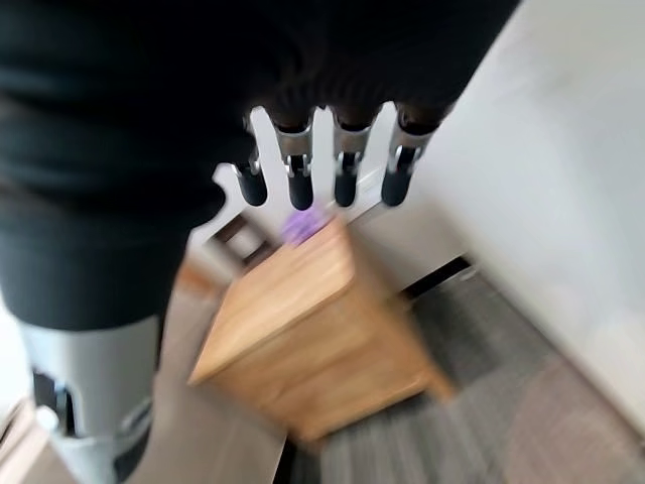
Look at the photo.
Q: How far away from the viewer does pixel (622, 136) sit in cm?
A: 20.9
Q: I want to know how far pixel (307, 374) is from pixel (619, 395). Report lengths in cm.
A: 49.0
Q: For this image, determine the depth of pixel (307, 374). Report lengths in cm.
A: 62.2
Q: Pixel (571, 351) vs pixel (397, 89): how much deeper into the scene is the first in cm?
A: 49.7
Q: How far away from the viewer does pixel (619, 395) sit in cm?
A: 46.9
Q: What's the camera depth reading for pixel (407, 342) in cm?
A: 58.6
